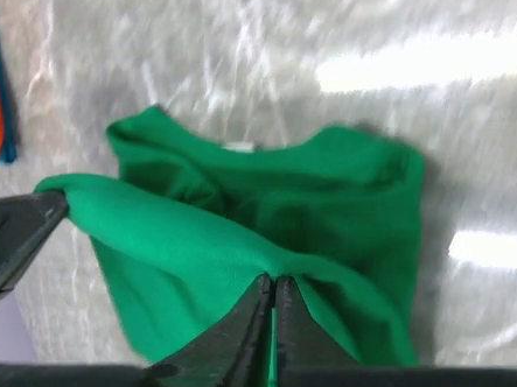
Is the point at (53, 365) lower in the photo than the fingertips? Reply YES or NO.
YES
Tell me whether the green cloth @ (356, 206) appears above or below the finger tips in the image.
above
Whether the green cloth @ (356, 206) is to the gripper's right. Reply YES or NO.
YES
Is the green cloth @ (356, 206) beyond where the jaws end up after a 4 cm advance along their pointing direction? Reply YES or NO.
YES
